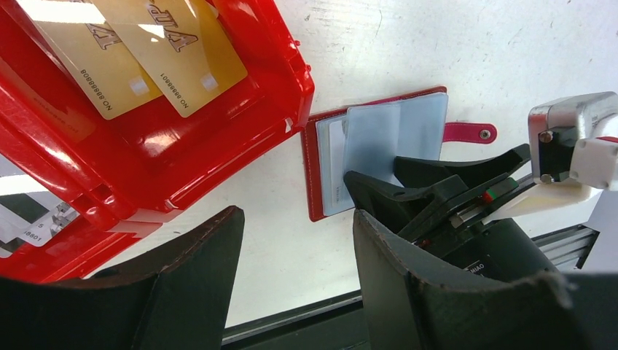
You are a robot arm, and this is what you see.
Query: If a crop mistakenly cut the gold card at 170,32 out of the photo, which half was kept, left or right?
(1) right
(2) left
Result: 1
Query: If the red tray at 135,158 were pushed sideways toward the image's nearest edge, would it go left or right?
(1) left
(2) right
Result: 1
